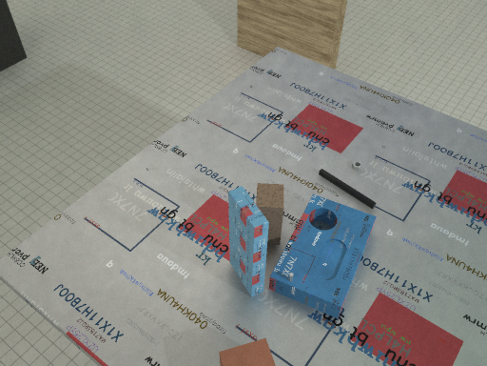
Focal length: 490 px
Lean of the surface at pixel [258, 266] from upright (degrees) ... 0
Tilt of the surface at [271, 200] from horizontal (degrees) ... 0
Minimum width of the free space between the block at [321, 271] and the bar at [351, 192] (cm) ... 5.0
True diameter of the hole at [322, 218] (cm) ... 5.3
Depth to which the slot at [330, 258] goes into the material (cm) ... 0.4
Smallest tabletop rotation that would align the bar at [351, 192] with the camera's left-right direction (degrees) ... 44
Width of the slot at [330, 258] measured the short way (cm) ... 4.0
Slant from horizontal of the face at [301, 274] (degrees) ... 0
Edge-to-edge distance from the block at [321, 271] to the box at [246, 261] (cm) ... 1.0
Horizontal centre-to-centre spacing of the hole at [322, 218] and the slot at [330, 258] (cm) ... 8.9
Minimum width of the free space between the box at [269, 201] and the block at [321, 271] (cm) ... 1.9
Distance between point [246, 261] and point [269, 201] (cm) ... 11.7
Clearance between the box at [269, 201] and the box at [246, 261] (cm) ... 3.9
